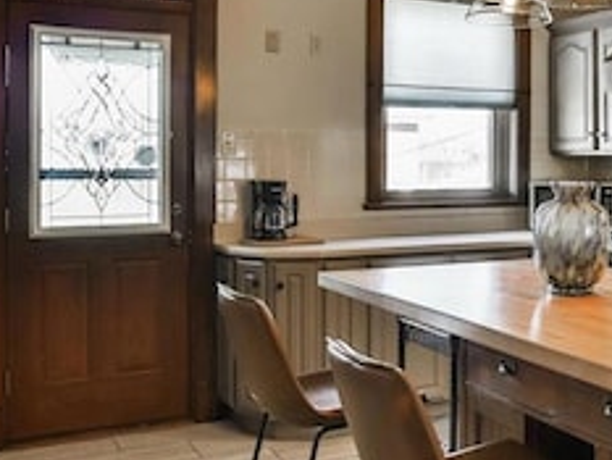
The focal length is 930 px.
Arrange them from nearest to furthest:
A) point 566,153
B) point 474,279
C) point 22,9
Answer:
point 474,279, point 22,9, point 566,153

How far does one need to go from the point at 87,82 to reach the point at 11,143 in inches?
17.8

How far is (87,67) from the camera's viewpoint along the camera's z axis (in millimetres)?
4845

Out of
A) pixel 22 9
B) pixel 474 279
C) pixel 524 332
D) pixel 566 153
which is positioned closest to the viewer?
pixel 524 332

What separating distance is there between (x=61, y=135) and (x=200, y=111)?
2.17ft

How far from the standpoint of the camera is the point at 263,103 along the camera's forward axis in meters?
5.12

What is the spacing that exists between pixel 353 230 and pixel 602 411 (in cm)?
324

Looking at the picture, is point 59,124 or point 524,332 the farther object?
point 59,124

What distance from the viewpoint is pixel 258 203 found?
5.02 meters

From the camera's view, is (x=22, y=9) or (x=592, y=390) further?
(x=22, y=9)

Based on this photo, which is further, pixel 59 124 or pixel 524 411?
pixel 59 124

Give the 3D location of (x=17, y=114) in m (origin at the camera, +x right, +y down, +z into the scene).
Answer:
(-1.32, -0.55, 4.74)

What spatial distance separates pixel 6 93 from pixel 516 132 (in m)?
2.85

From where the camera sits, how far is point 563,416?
7.50 ft

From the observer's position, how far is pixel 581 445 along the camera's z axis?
256cm

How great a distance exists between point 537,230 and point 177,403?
9.25ft

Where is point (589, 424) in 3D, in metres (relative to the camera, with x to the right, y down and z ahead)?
(0.69, 0.48, 2.20)

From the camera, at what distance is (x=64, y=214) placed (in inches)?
191

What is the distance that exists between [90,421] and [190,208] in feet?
3.72

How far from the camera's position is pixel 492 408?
270 cm

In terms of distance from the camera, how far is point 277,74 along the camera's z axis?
513cm

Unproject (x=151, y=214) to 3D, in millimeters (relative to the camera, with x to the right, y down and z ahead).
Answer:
(-752, -87, 4979)

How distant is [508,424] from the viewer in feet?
8.70
